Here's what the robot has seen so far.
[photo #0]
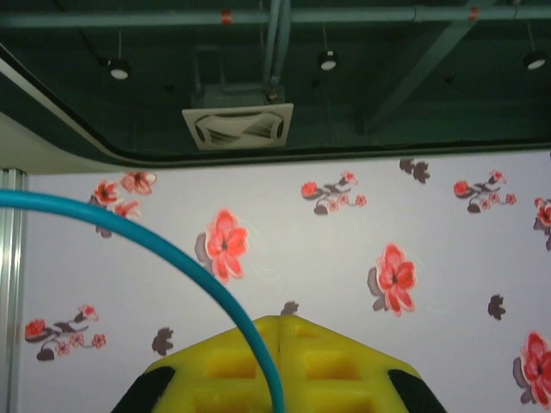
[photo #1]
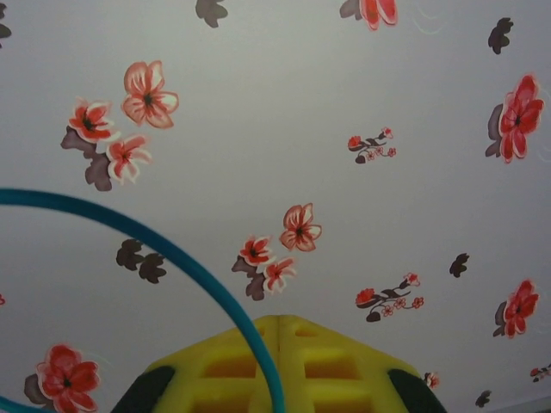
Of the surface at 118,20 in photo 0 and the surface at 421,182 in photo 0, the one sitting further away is the surface at 118,20 in photo 0.
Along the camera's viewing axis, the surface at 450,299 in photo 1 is 0.6 m out.
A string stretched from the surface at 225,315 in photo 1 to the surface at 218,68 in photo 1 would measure 0.3 m.
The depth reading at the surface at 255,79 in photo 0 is 3.0 m.
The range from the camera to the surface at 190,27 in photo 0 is 2.1 m.
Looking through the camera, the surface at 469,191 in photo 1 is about 0.5 m away.
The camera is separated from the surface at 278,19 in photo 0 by 2.0 m.
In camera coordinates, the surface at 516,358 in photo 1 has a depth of 0.6 m.
